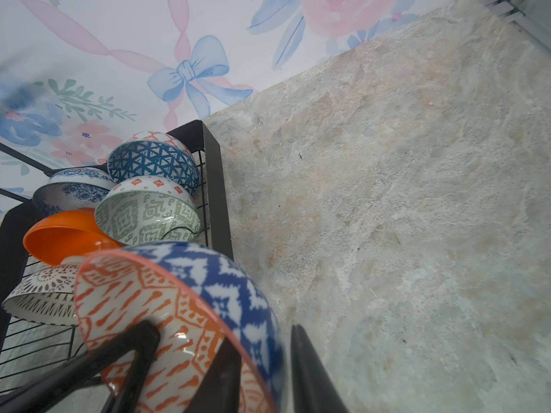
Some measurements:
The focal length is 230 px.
Operator: closest to cam between the spot at pixel (495, 376) and the spot at pixel (70, 59)?
Robot: the spot at pixel (495, 376)
Operator: how far away is the spot at pixel (13, 337) from the camera in this shot
Robot: around 0.367 m
Operator: The spot at pixel (3, 293) further away than the spot at pixel (284, 257)?
Robot: yes
Operator: Along the viewing direction, how far away is the spot at pixel (279, 210)?
Robot: around 0.315 m
